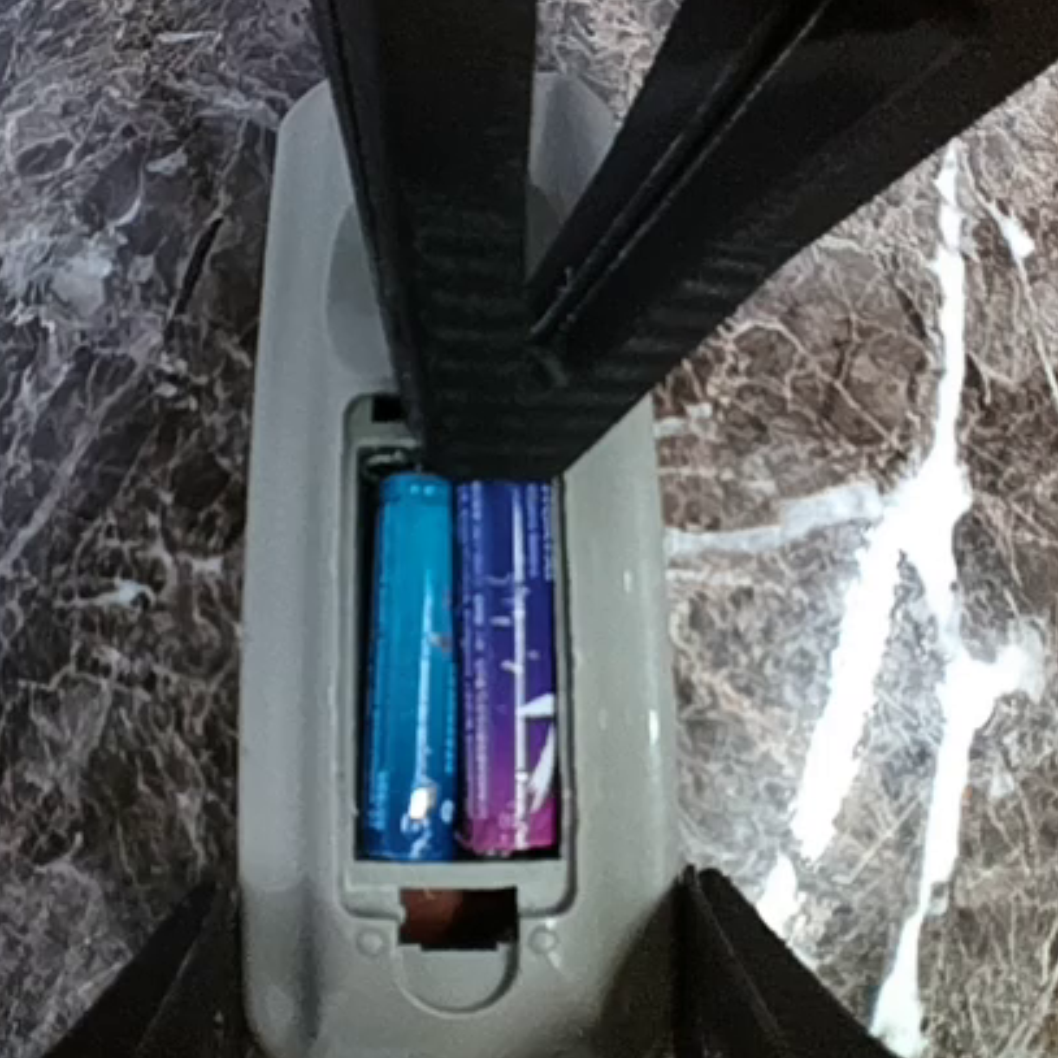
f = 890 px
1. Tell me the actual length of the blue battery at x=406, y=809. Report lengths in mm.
It comes to about 42 mm.
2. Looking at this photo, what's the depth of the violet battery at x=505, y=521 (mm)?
Looks like 95 mm.
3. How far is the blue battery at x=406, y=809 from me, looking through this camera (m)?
It's roughly 0.086 m from the lens.
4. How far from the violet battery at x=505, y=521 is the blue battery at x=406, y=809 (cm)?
Estimated: 3.2 cm.
